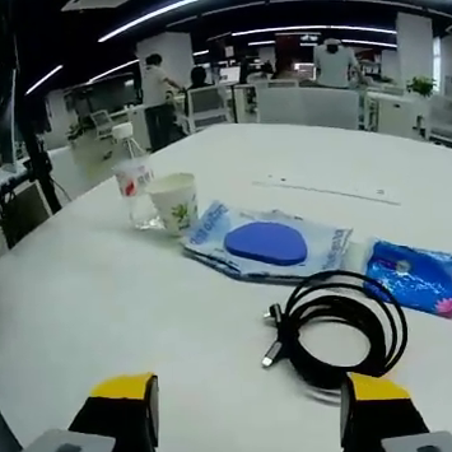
The paper cup is roughly 0.062 m across.
Between the blue tissue pack and the paper cup, the greater distance from the camera belongs to the paper cup.
